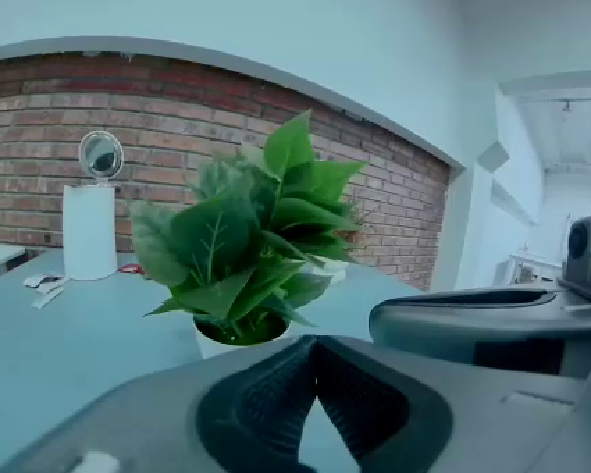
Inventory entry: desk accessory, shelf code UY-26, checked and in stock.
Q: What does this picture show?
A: A gripper is pointed at a leafy green plant in a white pot on a pale table, with a round mirror and a brick wall behind it.
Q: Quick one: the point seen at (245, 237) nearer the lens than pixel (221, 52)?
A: yes
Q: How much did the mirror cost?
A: I can't tell the mirror's price from the photo.
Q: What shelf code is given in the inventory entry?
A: The shelf code is UY-26.
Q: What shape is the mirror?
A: The mirror is round.
